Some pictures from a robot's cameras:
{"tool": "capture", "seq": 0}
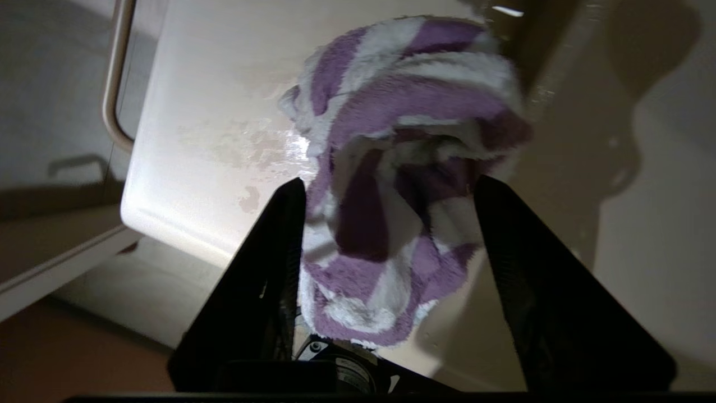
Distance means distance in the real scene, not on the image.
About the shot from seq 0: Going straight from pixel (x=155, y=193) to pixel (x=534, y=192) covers 0.298 m.
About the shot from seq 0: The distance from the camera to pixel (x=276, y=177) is 0.271 m.
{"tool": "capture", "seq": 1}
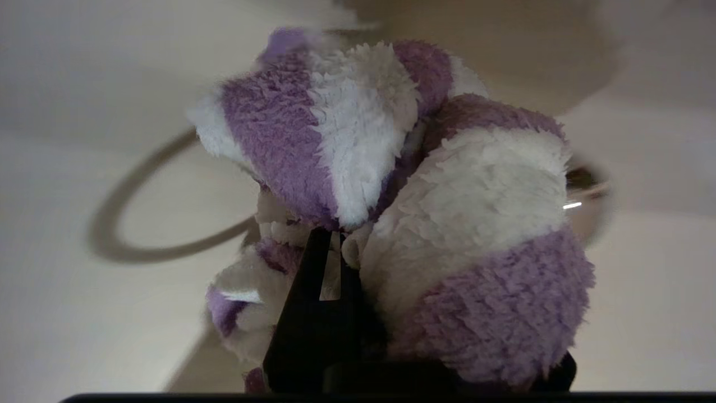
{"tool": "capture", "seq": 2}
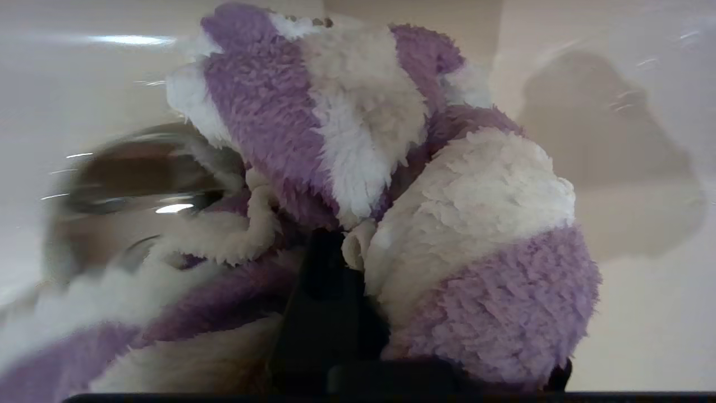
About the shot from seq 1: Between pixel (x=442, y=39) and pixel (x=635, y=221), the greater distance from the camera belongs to pixel (x=635, y=221).
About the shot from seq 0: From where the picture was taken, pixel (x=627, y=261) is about 0.304 m away.
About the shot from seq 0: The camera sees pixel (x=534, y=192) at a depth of 0.290 m.
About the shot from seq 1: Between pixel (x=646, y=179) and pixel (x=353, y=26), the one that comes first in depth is pixel (x=353, y=26).
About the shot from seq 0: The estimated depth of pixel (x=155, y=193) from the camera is 0.282 m.
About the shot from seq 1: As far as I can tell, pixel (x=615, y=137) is 0.243 m from the camera.
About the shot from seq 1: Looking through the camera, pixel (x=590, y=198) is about 0.246 m away.
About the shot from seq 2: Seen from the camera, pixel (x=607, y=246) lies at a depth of 0.157 m.
